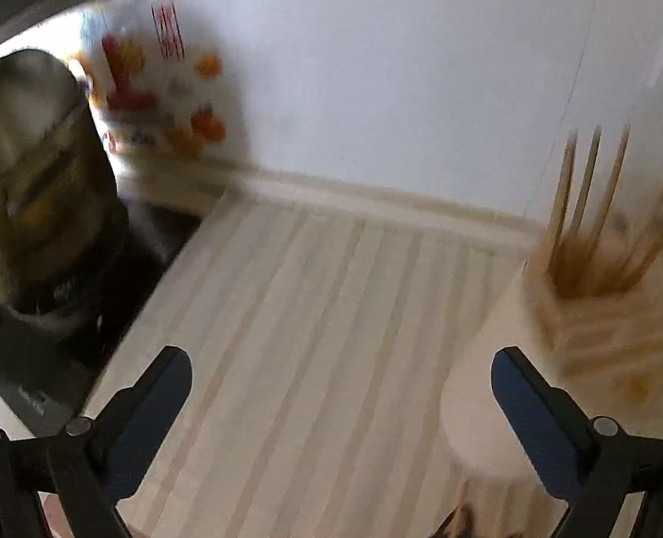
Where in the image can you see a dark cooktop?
[58,315]

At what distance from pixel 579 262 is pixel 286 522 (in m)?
0.335

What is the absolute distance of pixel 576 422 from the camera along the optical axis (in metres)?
0.064

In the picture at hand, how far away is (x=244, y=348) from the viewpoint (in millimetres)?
391

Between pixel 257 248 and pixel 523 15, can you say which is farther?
pixel 257 248

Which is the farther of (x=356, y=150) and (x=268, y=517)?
(x=356, y=150)

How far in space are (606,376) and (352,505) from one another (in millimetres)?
252

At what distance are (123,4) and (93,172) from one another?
0.233m

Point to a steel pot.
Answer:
[5,184]

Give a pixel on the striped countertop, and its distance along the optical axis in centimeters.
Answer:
(313, 315), 41.5 centimeters

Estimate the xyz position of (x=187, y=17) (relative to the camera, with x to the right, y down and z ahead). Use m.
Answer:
(-0.173, -0.290, 0.323)

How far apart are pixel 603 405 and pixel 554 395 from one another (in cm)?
12.9

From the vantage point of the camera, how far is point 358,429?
338mm

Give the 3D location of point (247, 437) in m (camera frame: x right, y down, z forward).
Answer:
(-0.085, 0.172, 0.334)

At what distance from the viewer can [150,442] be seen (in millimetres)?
75

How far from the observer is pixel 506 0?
0.722 ft

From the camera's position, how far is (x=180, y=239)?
48.2 centimetres

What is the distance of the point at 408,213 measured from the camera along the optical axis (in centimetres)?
45.9

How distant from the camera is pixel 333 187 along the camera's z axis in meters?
0.474

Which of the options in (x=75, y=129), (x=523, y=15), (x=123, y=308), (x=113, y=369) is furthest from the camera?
(x=123, y=308)
